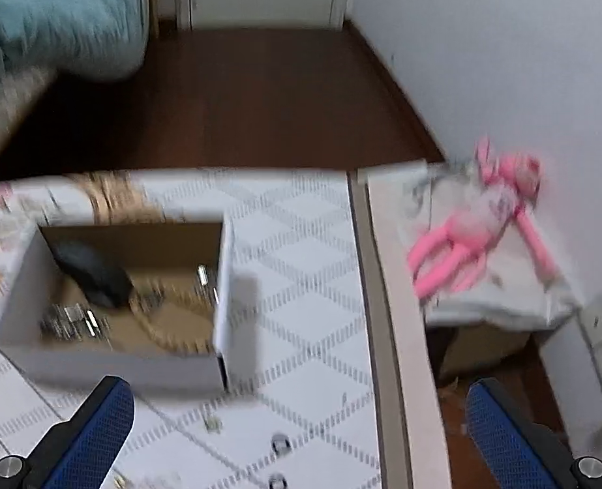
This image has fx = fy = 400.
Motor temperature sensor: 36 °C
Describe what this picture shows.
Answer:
A gripper's two blue fingers frame a view of a patterned white surface with an open box of small items, while a pink stuffed toy lies to the right near a wall.
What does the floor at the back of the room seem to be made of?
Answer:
It seems to be made of dark reddish-brown wood.
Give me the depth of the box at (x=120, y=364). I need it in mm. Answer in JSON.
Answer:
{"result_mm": 243}
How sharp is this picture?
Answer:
Blurry and soft
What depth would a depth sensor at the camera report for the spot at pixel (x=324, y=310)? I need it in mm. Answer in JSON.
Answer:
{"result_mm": 348}
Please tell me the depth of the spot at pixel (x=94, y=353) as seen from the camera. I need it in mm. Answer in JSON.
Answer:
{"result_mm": 229}
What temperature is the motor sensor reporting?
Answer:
The motor sensor is reporting 36 °C.
